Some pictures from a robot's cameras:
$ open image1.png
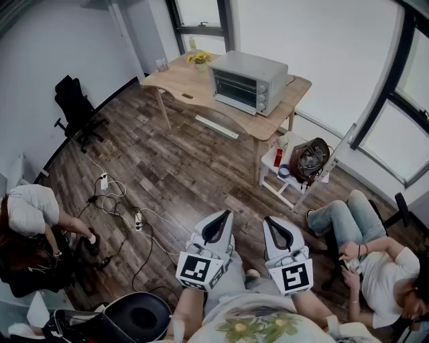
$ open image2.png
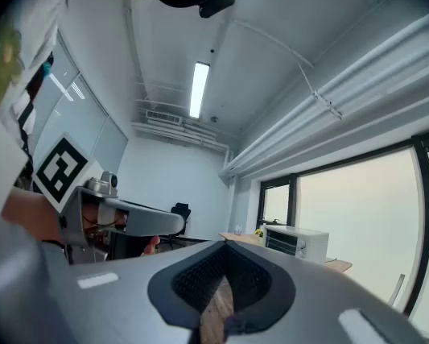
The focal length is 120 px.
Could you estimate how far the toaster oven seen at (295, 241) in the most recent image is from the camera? approx. 0.56 m
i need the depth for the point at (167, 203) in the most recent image approx. 3.01 m
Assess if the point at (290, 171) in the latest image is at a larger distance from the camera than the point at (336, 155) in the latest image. yes
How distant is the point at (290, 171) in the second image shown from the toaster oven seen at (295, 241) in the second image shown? approx. 1.39 m
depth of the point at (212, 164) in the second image approx. 3.53 m
